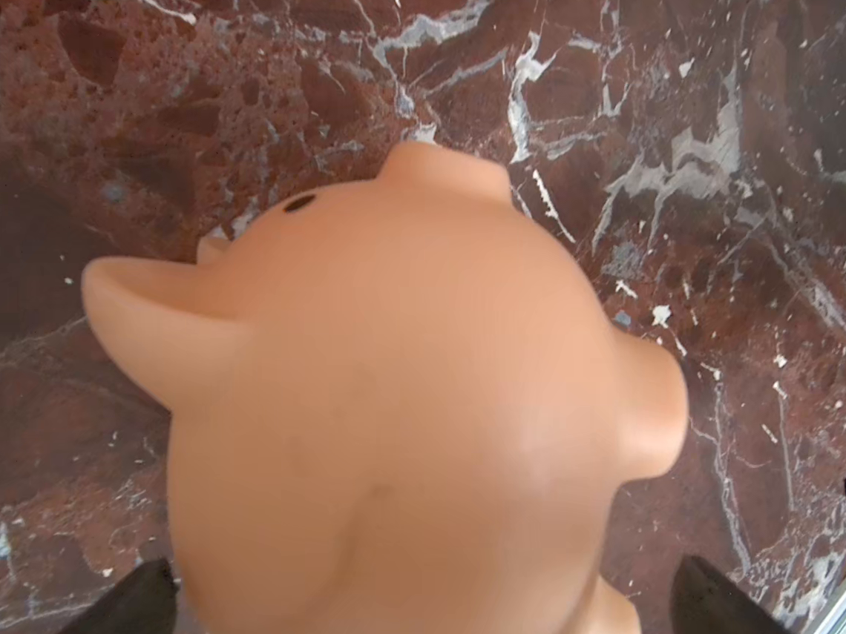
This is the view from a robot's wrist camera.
claw alignment to the peach-tan plastic piggy bank near (x=401, y=383) (cm; count right and down as positive) = -0.3, -4.1
